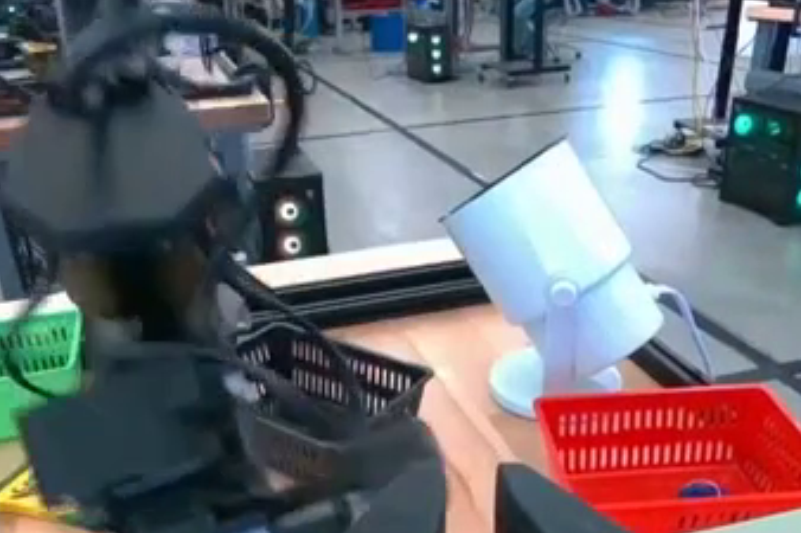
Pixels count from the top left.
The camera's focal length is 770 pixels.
**After going 6 inches forward, am I still short of the black basket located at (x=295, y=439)? (yes/no)**
Yes

**what sideways move puts the gripper in line with the black basket?**
3.2 inches to the left

